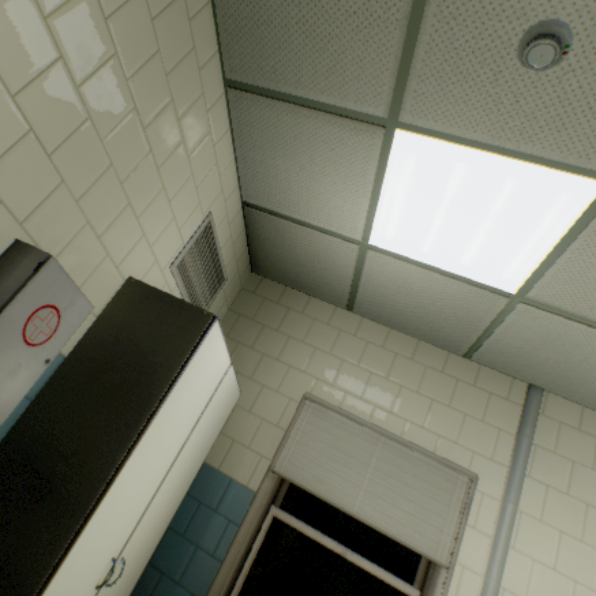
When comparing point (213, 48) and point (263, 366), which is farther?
point (263, 366)

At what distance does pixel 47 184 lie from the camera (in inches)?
62.6

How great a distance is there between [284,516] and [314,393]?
3.06ft

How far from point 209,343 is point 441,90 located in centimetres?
160

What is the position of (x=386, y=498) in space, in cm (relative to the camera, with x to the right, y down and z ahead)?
(60, 141, 320)

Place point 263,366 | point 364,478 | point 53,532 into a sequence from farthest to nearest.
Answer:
1. point 263,366
2. point 364,478
3. point 53,532

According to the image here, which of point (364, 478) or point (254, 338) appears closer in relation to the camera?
point (364, 478)

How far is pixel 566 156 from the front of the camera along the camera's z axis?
2052mm

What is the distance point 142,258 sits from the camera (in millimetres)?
2386

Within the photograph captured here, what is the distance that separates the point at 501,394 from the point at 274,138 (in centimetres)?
263

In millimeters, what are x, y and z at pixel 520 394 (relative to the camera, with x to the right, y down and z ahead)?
(1702, 753, 3649)

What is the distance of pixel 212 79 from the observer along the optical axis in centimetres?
237

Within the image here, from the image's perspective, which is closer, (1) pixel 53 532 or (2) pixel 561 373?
(1) pixel 53 532

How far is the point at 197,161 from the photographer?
2.54m

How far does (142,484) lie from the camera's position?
6.83ft

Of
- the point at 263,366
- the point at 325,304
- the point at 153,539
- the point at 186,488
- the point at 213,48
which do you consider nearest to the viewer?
the point at 213,48

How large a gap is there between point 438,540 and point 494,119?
8.64 feet

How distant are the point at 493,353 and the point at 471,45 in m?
2.37

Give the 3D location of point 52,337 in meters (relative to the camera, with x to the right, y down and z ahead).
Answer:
(-1.00, 0.16, 1.66)

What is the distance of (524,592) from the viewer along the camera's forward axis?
9.83 feet

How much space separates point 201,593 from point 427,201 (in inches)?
114

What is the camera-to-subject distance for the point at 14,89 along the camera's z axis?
4.36 ft

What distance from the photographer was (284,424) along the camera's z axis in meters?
3.48
